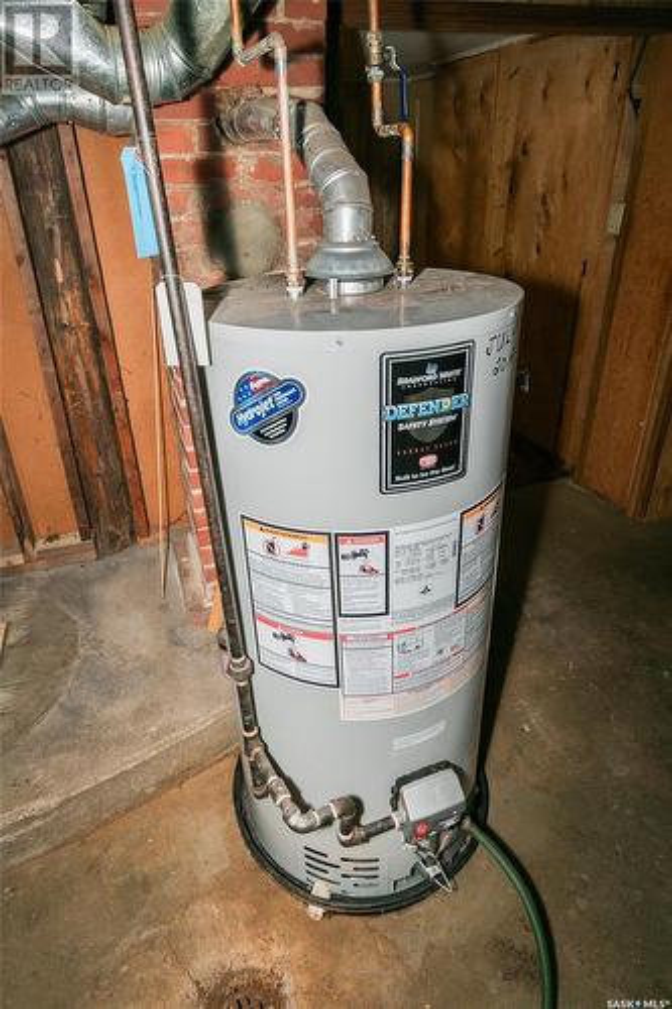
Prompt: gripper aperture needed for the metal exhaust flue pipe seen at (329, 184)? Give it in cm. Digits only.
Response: 9

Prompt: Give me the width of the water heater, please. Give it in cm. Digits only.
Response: 46

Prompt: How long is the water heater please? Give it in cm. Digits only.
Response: 111

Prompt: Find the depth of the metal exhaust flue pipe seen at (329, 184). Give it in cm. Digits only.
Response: 138

